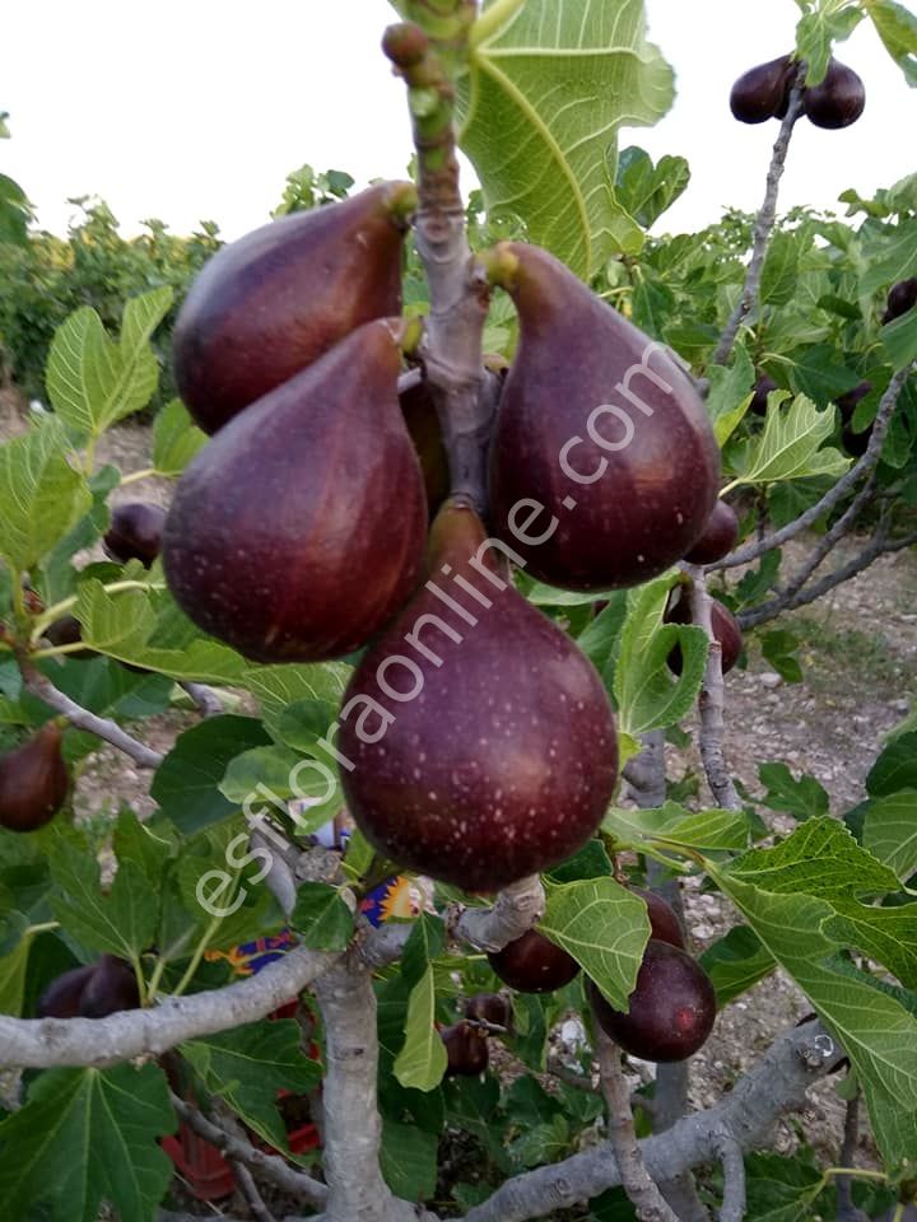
How long is the cluster of figs seen at (x=817, y=99) please in mm? 84 millimeters
Between the fig stem seen at (x=764, y=223) and the cluster of figs seen at (x=817, y=99), what's closest to the camera? the fig stem
